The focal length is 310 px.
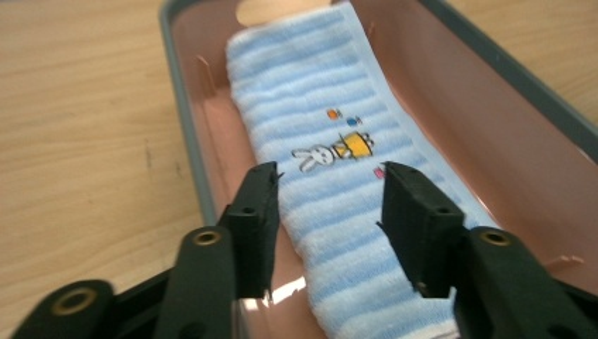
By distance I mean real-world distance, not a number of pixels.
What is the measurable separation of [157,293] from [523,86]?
21.2 cm

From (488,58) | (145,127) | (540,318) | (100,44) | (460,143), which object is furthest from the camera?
(100,44)

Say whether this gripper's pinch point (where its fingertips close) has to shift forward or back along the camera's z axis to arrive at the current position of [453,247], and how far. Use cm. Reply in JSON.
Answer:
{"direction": "back", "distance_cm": 4.0}

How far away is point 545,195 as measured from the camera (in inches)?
7.25

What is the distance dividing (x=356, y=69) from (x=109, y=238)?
0.226 meters

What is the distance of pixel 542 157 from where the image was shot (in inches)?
7.05

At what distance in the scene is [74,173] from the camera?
231 mm

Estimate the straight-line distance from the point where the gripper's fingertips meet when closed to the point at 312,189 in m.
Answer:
0.094

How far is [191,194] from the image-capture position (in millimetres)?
225

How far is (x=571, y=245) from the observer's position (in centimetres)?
17.8

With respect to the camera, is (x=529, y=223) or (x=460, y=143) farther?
(x=460, y=143)

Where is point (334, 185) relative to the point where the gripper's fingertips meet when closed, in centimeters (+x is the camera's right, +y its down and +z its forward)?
(1.5, 0.3, 9.7)

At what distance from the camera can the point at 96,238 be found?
0.204 m

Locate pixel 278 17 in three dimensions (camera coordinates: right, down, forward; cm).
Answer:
(-1.8, -13.0, 26.1)

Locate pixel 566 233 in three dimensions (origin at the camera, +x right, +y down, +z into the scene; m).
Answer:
(0.158, 0.038, 0.180)

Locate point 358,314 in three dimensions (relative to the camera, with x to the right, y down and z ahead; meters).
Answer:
(0.033, 0.080, 0.170)

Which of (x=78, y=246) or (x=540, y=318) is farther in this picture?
(x=78, y=246)

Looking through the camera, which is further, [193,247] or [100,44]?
[100,44]

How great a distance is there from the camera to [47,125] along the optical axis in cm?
25.6

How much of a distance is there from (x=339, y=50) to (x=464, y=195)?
153 mm

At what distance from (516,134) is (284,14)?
202 millimetres

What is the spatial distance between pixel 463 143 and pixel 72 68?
35.9cm

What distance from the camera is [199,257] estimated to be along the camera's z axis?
0.063 meters

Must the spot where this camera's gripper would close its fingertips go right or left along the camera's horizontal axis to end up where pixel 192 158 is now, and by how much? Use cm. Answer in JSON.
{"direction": "left", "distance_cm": 5.8}

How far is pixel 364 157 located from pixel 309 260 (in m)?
0.085

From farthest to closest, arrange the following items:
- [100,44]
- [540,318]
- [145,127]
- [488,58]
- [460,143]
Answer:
[100,44], [145,127], [460,143], [488,58], [540,318]

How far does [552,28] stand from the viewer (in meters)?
0.367
